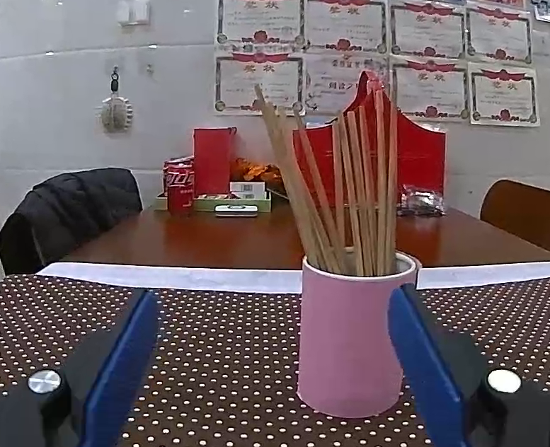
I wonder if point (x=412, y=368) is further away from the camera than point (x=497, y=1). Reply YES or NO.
NO
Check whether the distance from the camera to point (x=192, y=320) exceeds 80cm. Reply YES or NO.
NO
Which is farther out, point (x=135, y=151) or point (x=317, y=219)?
point (x=135, y=151)
